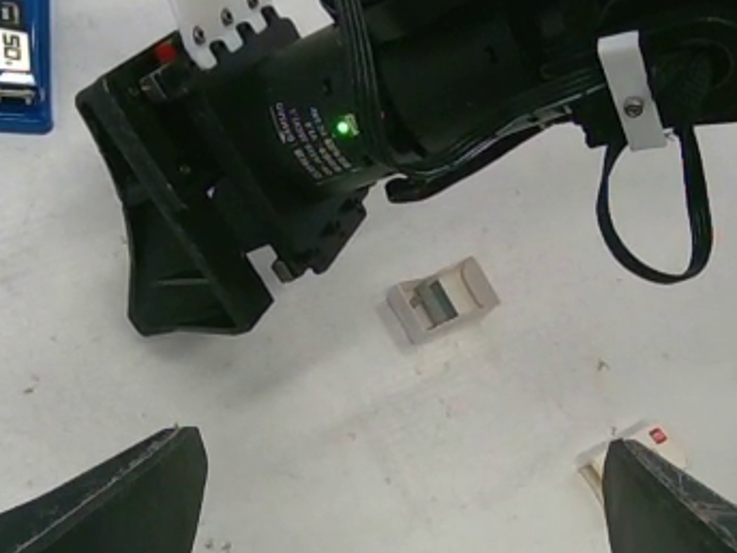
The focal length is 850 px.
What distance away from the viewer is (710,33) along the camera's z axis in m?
0.214

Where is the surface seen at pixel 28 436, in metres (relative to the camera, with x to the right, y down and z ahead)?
(-0.142, 0.067, 0.358)

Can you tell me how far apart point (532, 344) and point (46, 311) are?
0.245 metres

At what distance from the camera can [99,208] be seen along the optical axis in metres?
0.416

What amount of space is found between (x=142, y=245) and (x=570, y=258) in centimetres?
26.1

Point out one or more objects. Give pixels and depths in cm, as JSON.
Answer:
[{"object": "blue stapler", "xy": [11, 16], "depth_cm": 40.4}]

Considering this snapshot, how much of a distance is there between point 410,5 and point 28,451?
0.241 metres

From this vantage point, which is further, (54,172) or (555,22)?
(54,172)

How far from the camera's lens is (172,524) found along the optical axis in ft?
0.441

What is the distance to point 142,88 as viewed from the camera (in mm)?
290

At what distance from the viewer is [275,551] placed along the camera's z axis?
0.365 meters

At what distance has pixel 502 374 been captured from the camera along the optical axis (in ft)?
1.452

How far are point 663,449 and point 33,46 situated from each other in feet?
1.218

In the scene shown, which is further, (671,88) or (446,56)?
(446,56)

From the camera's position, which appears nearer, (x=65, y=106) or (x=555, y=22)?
(x=555, y=22)

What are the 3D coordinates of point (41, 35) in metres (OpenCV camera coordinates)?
(-0.156, -0.114, 0.425)

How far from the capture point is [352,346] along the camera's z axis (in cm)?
42.3

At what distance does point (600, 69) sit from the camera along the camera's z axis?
0.237 metres
